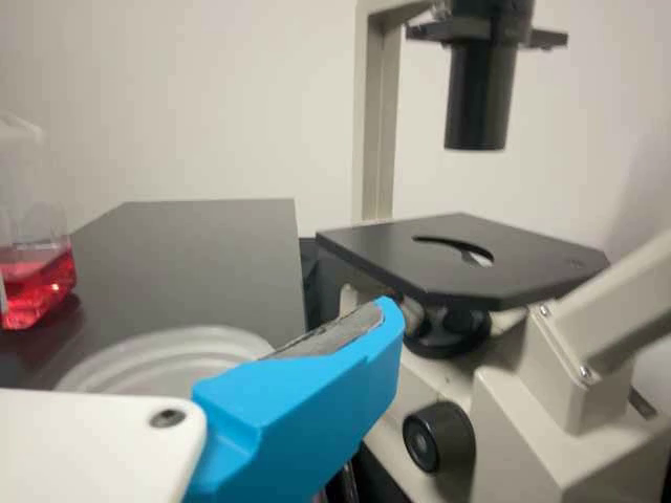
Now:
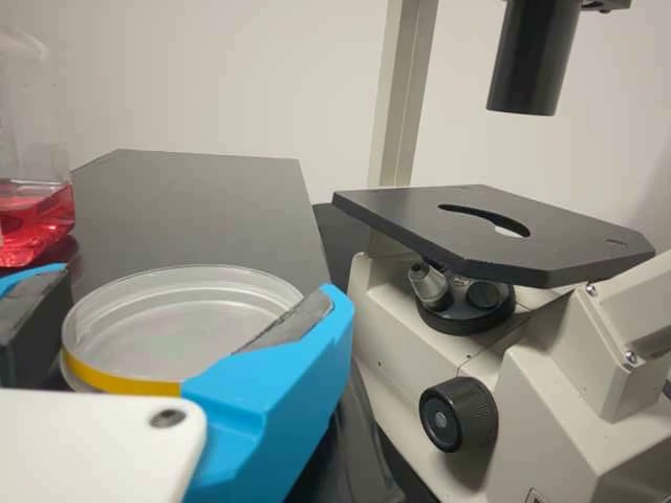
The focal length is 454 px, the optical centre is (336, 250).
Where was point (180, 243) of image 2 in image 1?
[171, 292]
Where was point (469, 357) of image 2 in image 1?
[447, 381]
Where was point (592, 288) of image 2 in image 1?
[546, 309]
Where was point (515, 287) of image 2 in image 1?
[488, 311]
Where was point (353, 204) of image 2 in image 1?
[332, 243]
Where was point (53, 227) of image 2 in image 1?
[56, 288]
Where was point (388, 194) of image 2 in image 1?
[365, 230]
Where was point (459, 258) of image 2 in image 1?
[421, 291]
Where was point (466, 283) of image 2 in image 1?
[442, 309]
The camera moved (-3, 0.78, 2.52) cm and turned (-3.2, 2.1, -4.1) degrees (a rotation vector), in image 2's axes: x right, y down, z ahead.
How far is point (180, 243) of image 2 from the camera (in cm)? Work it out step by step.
Same point in image 1: (171, 292)
Lens distortion: small
With the camera's turn undone = (171, 292) rotated by (3.2, -2.1, 4.1) degrees = (151, 254)
Shift in x = 151 − 180 = -29 px
Pixels from centre = 151 − 336 = -185 px
Depth = (focal length × move right − pixels from centre × move ahead) / shift = (454 × (-3) − (-185) × 2.52) / (-29) = (-1362 − (-466.2)) / (-29) = -895.8 / (-29) = 30.9 cm
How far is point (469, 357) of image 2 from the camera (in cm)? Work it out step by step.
Same point in image 1: (447, 381)
Lens distortion: small
With the camera's turn undone = (447, 381) rotated by (3.2, -2.1, 4.1) degrees = (420, 360)
Shift in x = 420 − 469 = -49 px
Pixels from centre = 420 − 336 = 84 px
Depth = (focal length × move right − pixels from centre × move ahead) / shift = (454 × (-3) − 84 × 2.52) / (-49) = (-1362 − 211.68) / (-49) = -1573.68 / (-49) = 32.1 cm
